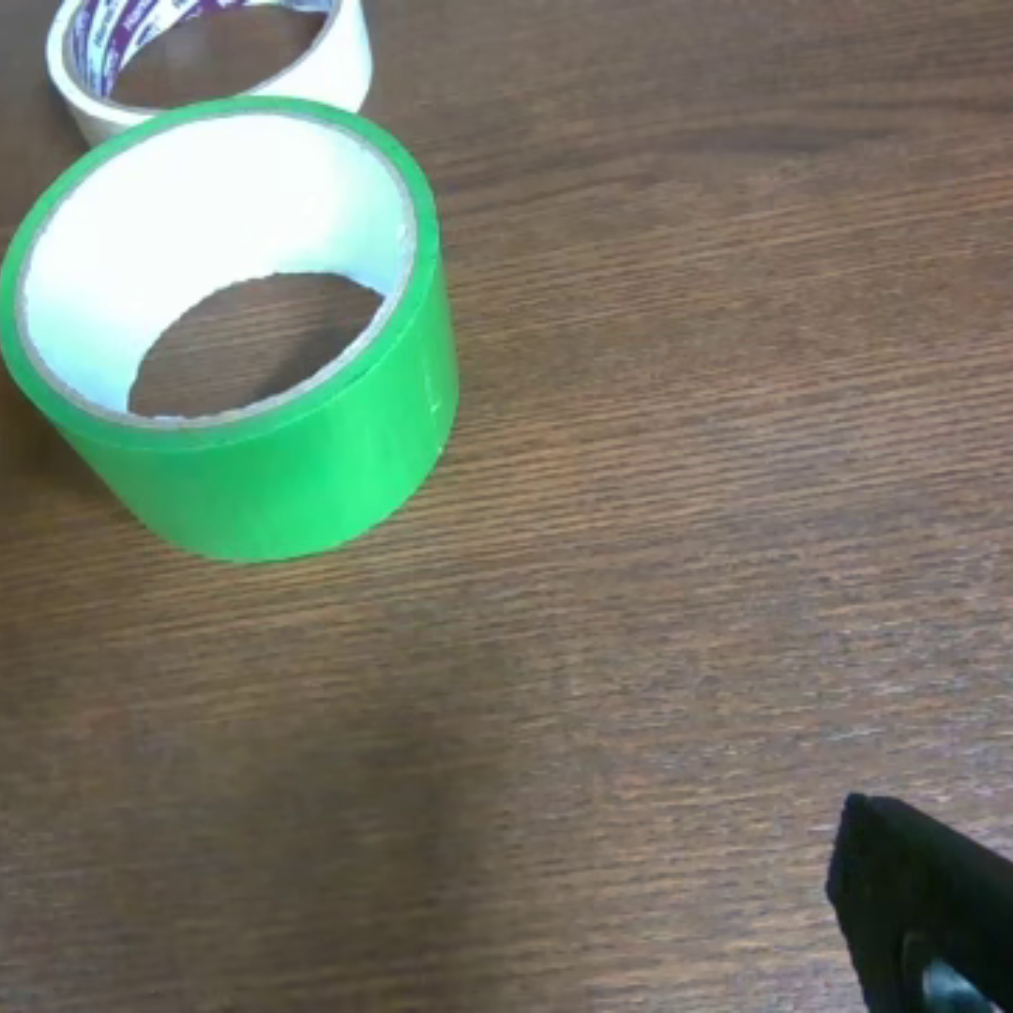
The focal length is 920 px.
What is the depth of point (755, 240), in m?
0.225
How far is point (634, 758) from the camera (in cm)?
17.4
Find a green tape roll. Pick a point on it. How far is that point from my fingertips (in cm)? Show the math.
Where the fingertips would meet: at (403, 838), depth ≈ 9.5 cm
Green tape roll: at (254, 187), depth ≈ 21.4 cm
Forward = object depth − fingertip depth = 21.4 − 9.5 = 11.9 cm
Right of the fingertips ≈ -3.5 cm
Down from the fingertips ≈ -10.9 cm
Distance = √(forward² + right² + down²) = √(11.9² + (-3.5)² + (-10.9)²) = 16.5 cm
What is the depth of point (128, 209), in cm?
20.5
